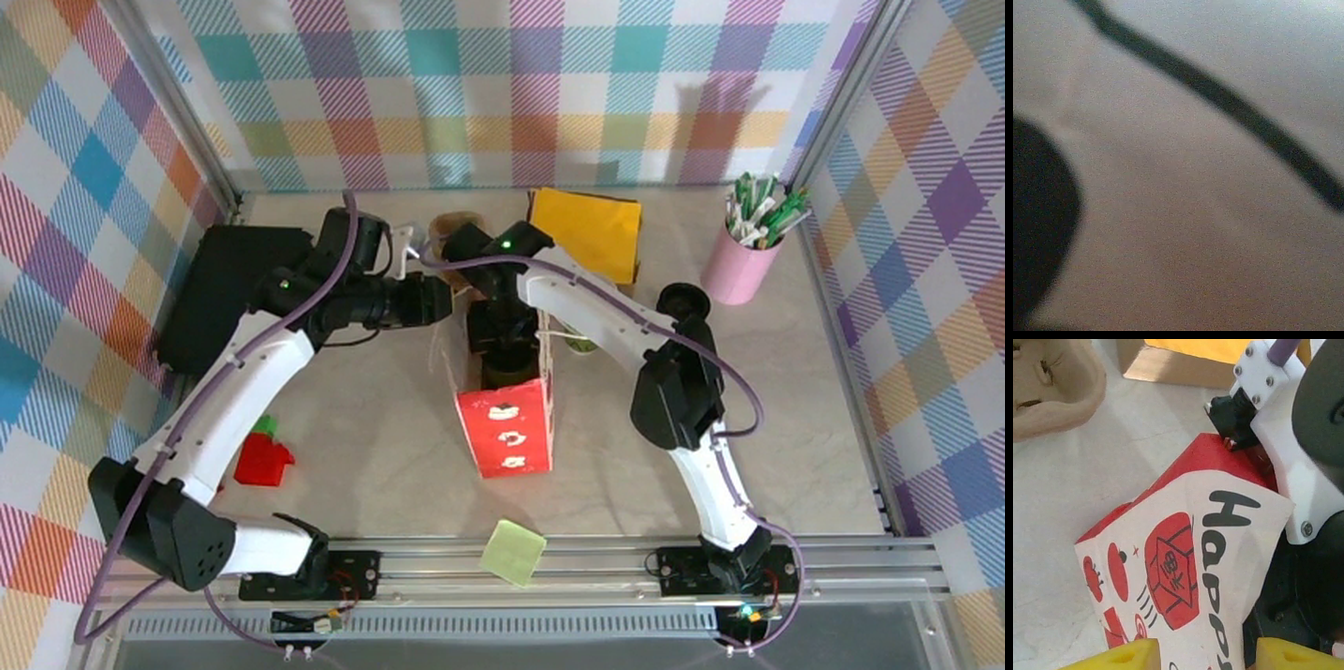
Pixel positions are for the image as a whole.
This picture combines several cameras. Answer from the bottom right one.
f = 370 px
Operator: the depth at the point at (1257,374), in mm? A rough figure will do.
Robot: 145
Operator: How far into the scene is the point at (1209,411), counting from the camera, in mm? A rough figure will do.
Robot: 167
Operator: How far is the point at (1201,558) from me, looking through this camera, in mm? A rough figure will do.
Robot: 135
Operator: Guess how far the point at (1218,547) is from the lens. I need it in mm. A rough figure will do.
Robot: 126
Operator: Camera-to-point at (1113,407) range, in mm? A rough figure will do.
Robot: 357
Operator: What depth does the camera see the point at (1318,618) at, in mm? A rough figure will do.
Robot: 138
